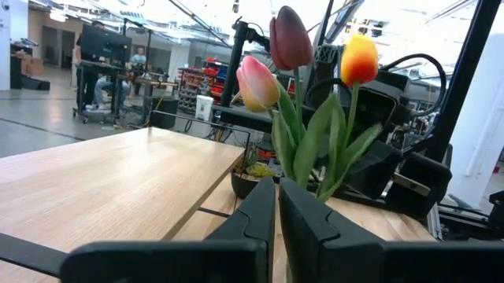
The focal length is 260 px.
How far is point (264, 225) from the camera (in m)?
0.065
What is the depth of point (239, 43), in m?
1.021
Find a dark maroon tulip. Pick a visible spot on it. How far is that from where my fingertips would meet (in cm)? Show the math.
Where the fingertips would meet: pixel (277, 188), depth ~ 11.0 cm
Dark maroon tulip: pixel (289, 39), depth ~ 18.1 cm
Ahead = object depth - fingertip depth = 18.1 - 11.0 = 7.1 cm
Right of the fingertips ~ 1.5 cm
Down from the fingertips ~ -9.3 cm
Straight-line distance = sqrt(ahead**2 + right**2 + down**2) = sqrt(7.1**2 + 1.5**2 + (-9.3)**2) = 11.8 cm
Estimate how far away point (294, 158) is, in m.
0.225
